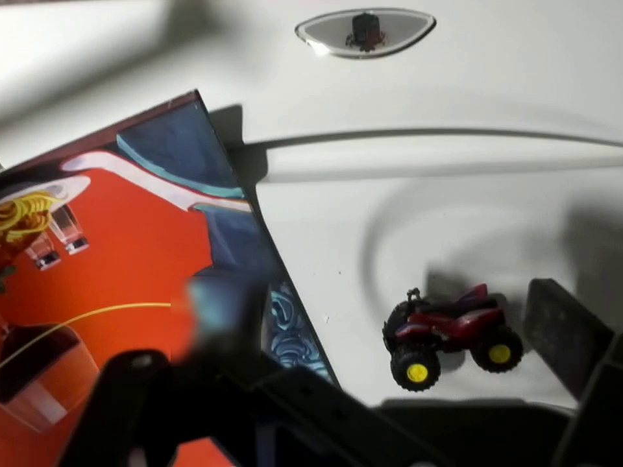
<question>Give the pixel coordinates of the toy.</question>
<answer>(x=453, y=330)</answer>
